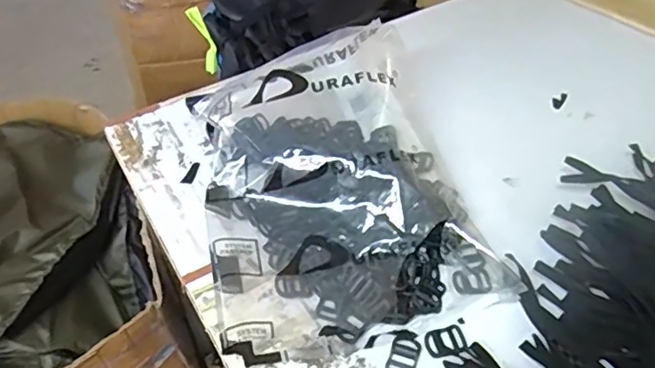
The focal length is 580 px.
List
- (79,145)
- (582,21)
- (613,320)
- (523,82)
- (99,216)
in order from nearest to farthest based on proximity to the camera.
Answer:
(613,320) → (523,82) → (582,21) → (99,216) → (79,145)

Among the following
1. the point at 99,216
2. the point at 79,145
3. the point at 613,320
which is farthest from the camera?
the point at 79,145

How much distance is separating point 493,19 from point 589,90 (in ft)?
0.609

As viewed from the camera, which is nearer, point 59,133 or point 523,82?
point 523,82

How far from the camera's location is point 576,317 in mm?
531

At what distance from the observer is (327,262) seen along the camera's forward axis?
550mm

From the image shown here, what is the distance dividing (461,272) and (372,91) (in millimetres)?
232

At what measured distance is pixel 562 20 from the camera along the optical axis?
85.8 cm

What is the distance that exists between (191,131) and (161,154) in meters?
0.049

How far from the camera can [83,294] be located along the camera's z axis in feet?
3.146

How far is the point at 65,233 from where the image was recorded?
3.057 feet

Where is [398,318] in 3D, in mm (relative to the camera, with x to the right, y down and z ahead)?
(67, 126, 537)

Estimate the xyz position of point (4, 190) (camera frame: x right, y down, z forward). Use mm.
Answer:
(-501, 10, 909)

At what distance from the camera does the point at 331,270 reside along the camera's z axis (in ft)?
1.824

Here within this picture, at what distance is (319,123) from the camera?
686mm

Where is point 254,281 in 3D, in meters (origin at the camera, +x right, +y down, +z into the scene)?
(-0.072, 0.096, 0.570)

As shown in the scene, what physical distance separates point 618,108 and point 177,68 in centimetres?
96.5

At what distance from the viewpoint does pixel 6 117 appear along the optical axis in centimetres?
107.1

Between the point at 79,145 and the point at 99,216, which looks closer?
the point at 99,216

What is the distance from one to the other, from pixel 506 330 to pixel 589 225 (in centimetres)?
13.8

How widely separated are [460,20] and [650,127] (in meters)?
0.299

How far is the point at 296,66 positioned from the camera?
0.646m

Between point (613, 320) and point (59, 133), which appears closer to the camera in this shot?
point (613, 320)
